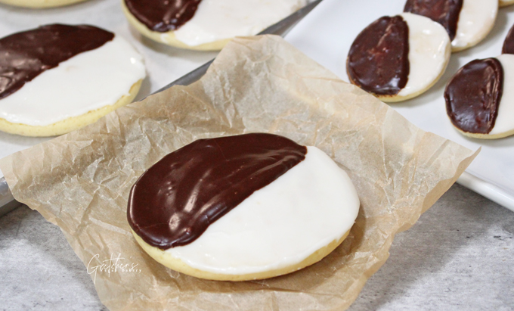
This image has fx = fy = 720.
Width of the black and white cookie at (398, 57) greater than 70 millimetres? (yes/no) no
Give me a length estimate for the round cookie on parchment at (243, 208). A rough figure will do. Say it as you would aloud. one hundred four millimetres
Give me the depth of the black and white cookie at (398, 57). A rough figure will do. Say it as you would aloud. three hundred ninety-five millimetres
